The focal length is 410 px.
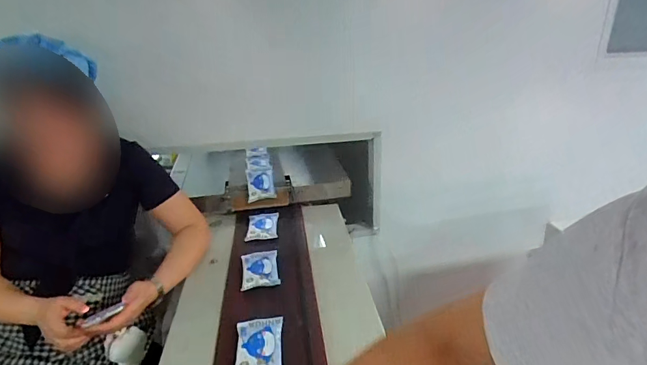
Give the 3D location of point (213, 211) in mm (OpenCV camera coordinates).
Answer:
(-340, 90, 1266)

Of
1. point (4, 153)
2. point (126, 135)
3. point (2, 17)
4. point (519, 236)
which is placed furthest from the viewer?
point (519, 236)

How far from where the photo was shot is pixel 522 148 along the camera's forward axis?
1402 mm

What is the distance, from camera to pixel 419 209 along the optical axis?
137.2cm

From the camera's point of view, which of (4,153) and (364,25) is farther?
(4,153)

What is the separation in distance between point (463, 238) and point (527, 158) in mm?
362

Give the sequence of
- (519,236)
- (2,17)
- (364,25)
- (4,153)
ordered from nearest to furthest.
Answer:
(364,25) → (4,153) → (2,17) → (519,236)

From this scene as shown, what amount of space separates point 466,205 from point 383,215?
335mm

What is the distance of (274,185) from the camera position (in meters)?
1.325

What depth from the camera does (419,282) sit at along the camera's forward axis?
1.546m

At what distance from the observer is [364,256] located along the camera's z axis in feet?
4.759

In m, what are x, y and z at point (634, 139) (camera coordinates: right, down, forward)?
(1.205, -0.165, 1.578)

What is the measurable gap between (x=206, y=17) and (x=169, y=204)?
1.950 ft

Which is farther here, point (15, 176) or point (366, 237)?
point (366, 237)

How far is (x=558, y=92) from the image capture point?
54.55 inches

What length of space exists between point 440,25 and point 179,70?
56.7 cm

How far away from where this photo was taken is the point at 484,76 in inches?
45.79

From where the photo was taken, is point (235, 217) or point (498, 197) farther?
point (498, 197)

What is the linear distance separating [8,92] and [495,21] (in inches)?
43.69

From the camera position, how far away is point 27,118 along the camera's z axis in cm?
82.2

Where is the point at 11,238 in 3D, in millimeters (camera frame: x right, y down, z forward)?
(-697, 124, 911)

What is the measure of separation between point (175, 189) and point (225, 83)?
372 mm

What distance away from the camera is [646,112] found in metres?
1.571
